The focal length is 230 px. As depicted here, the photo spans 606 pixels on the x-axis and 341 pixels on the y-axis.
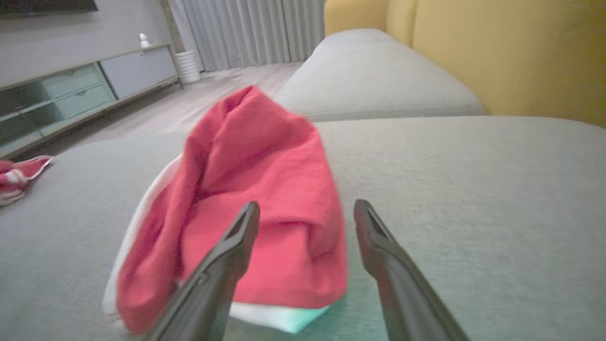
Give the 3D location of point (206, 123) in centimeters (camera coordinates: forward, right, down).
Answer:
(17.1, -7.1, -4.9)

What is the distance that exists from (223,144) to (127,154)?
1.088 feet

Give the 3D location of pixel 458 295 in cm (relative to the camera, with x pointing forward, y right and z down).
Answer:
(14.4, 9.7, 6.6)

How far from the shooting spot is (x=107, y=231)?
0.231 metres

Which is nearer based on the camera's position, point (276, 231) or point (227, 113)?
point (276, 231)

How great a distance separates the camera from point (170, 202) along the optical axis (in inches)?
6.38

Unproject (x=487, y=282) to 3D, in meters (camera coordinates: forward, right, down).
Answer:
(0.147, 0.119, 0.060)

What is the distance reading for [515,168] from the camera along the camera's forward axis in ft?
0.755

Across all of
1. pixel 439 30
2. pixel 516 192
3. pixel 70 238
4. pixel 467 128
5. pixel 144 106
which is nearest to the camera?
pixel 516 192

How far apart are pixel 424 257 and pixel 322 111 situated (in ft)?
1.518

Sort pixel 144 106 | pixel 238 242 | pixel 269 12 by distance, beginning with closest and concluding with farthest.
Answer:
1. pixel 238 242
2. pixel 144 106
3. pixel 269 12

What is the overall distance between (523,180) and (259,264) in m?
0.252

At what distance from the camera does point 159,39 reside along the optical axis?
2706mm

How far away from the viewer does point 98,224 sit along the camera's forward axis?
0.791 feet

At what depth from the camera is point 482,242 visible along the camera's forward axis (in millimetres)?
169

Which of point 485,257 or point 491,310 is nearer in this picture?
point 491,310

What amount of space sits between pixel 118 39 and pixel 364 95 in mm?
2898

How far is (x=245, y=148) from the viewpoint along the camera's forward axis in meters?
0.169

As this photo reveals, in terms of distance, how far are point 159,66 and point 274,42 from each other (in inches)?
63.53

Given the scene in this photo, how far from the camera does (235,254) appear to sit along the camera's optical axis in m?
0.081

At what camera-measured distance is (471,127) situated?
0.316 meters

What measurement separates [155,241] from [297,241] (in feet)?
0.335
